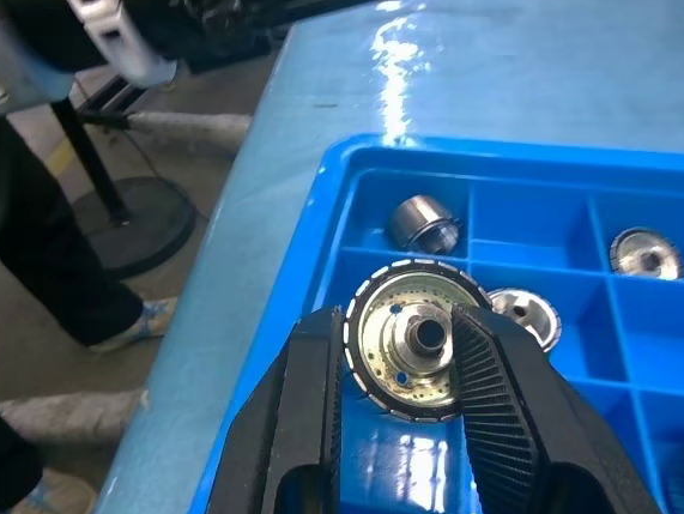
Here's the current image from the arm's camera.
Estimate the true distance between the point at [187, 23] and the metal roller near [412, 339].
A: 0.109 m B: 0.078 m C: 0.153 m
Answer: A
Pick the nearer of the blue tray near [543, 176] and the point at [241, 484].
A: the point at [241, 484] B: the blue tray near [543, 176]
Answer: A
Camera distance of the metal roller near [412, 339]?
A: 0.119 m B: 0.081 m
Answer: A
